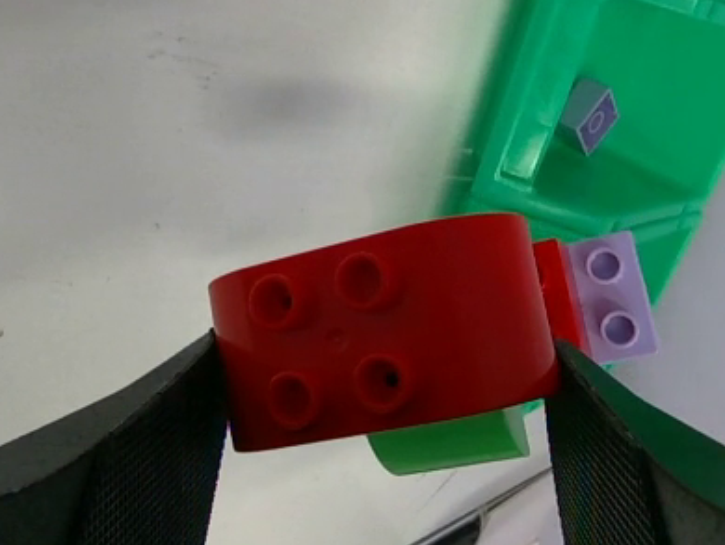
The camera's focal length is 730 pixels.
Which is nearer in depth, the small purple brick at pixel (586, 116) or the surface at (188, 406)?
The surface at (188, 406) is the nearer one.

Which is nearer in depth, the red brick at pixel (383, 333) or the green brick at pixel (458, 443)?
The red brick is the nearer one.

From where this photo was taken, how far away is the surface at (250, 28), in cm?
Its depth is about 26.0 cm.

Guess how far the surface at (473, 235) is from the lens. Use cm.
Maybe 11.7 cm.

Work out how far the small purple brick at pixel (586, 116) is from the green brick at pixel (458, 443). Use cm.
Around 29.6 cm, point to point.

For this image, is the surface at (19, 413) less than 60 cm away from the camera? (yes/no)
yes

